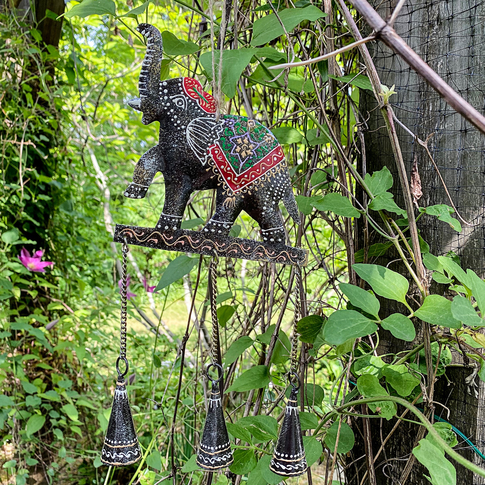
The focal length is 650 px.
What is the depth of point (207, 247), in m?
0.49
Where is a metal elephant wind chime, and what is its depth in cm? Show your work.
Location: (237, 190)
Endpoints: (152, 27), (220, 468)
Apparent size = sqrt((220 - 152)**2 + (468 - 27)**2) = 446 px
Real size ~ 33.2 cm
Distance from the camera = focal length * real size / apparent size = 650 * 33.2 / 446 = 48.4 cm
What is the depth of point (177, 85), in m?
0.48
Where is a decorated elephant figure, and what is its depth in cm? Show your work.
Location: (208, 155)
Endpoints: (138, 25), (283, 242)
Apparent size = sqrt((283 - 138)**2 + (242 - 25)**2) = 261 px
Real size ~ 19.5 cm
Distance from the camera = focal length * real size / apparent size = 650 * 19.5 / 261 = 48.6 cm
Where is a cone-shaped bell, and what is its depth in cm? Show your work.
Location: (120, 431)
Endpoints: (120, 375), (120, 464)
Apparent size = 464 - 375 = 89 px
Real size ~ 6.7 cm
Distance from the camera = focal length * real size / apparent size = 650 * 6.7 / 89 = 48.9 cm
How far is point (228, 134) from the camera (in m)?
0.48
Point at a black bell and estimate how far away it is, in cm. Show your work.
Location: (214, 433)
Endpoints: (213, 470), (215, 363)
Apparent size = sqrt((215 - 213)**2 + (470 - 363)**2) = 107 px
Real size ~ 7.8 cm
Distance from the camera = focal length * real size / apparent size = 650 * 7.8 / 107 = 47.4 cm
